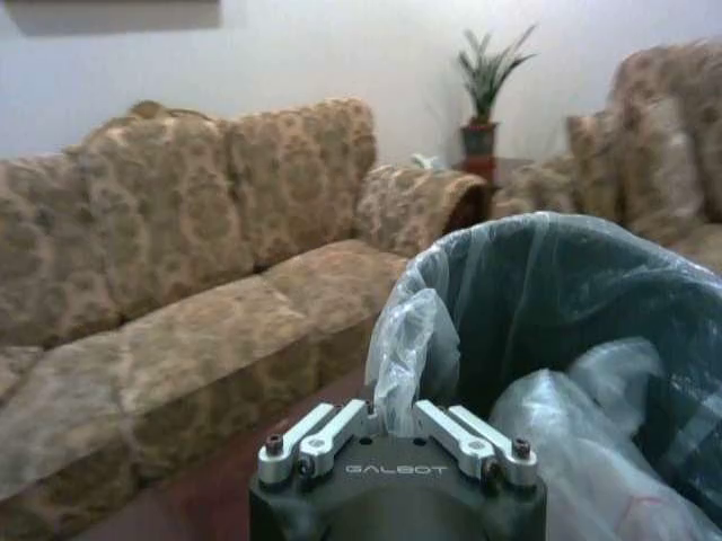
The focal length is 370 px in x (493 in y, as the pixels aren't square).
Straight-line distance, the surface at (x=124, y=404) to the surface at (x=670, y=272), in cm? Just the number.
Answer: 119.7
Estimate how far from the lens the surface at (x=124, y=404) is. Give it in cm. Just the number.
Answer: 101.5
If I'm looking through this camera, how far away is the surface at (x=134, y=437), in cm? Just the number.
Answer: 98.0
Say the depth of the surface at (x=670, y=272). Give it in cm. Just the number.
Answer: 24.2
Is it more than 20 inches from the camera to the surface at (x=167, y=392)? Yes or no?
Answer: yes
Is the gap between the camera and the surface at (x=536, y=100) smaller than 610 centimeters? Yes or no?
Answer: yes
